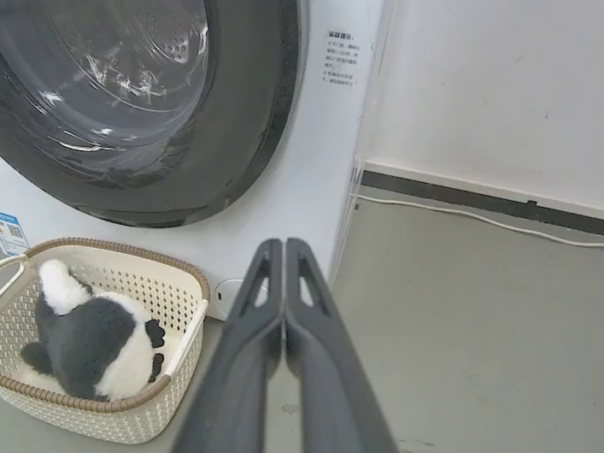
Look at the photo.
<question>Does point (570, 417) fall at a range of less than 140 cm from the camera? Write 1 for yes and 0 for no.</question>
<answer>1</answer>
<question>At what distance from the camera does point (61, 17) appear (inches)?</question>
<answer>19.0 in</answer>
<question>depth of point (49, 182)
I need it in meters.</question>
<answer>0.524 m</answer>
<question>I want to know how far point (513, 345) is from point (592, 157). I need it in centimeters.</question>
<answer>45.5 cm</answer>
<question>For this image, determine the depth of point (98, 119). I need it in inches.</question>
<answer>20.8 in</answer>
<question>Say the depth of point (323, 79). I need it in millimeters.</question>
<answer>398 mm</answer>
